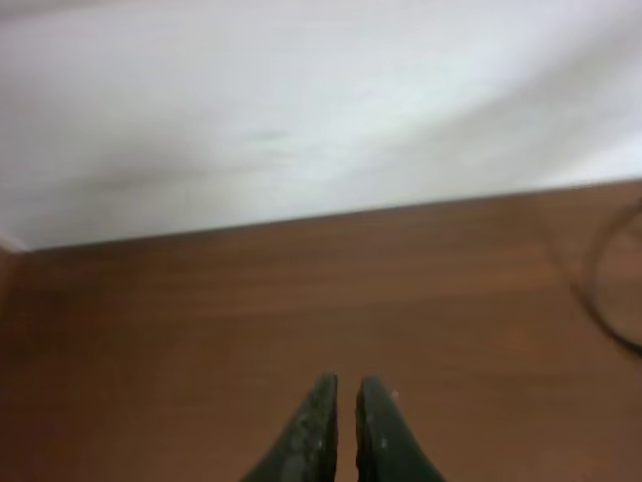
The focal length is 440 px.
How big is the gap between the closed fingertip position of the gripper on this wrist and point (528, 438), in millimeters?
447

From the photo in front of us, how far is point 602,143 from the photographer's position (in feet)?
1.682

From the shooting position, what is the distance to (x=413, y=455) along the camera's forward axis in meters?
0.061

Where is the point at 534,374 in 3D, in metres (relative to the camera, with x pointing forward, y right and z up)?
(0.476, 0.245, -0.152)

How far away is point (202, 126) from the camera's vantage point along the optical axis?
1.801ft

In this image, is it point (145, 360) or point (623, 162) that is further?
point (145, 360)

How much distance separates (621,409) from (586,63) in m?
0.366

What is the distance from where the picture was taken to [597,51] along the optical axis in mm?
413

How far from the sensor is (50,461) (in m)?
0.588

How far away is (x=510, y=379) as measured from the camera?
1.578ft

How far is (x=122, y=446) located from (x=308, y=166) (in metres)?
0.433

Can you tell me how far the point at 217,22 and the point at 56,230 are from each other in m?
0.530

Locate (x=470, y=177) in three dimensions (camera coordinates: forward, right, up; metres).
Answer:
(0.587, 0.207, 0.088)

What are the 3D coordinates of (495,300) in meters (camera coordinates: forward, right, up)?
(0.536, 0.223, -0.076)

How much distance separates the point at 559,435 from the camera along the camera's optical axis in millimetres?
437

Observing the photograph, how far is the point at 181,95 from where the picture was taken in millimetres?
510

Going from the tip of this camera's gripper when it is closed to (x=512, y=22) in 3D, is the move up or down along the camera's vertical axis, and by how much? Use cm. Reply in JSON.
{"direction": "up", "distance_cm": 24.3}

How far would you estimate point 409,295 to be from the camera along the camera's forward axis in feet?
1.884

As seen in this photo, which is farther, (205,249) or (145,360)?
(205,249)

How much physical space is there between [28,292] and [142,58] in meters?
0.511

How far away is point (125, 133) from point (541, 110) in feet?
1.669

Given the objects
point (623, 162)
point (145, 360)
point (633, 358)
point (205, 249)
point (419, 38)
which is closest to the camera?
point (419, 38)

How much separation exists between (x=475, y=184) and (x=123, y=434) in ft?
1.891

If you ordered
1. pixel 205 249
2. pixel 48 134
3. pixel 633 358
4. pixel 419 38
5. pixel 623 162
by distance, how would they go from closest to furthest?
pixel 419 38, pixel 633 358, pixel 623 162, pixel 48 134, pixel 205 249

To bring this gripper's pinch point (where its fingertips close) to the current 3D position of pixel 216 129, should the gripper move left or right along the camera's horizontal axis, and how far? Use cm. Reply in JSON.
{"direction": "left", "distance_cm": 13.5}

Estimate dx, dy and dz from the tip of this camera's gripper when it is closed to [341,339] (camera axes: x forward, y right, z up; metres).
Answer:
(0.472, 0.021, -0.094)

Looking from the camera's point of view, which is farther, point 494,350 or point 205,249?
point 205,249
